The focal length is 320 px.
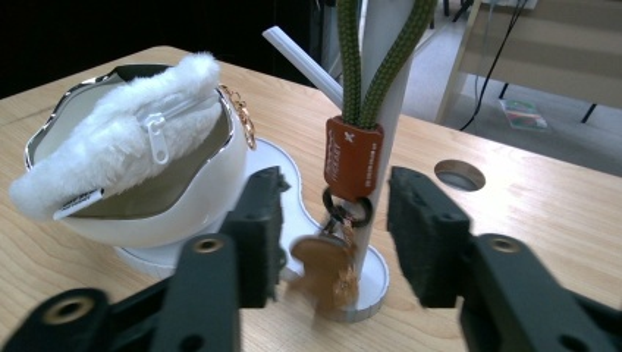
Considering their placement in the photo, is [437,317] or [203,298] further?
[437,317]

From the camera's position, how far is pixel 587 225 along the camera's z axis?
277mm

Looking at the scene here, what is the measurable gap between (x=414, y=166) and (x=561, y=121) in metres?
1.822

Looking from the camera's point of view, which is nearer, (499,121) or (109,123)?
(109,123)

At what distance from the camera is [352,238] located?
0.166m

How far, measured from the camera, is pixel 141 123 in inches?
6.05

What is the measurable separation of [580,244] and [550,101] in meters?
1.999

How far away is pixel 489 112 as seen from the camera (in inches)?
67.60

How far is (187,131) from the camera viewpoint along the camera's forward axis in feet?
0.568

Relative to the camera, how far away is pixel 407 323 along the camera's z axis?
0.208 m

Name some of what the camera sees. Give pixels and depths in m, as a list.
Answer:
- white stand (393, 109): 0.114 m

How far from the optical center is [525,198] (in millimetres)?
300

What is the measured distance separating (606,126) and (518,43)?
0.946 meters

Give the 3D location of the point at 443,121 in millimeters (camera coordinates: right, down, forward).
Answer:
(638, -261, 1522)

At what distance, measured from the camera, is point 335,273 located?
0.576 ft

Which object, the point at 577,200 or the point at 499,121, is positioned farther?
the point at 499,121

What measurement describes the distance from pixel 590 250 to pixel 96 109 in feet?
1.170

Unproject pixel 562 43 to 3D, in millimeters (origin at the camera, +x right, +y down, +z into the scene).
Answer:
(870, -457, 1091)
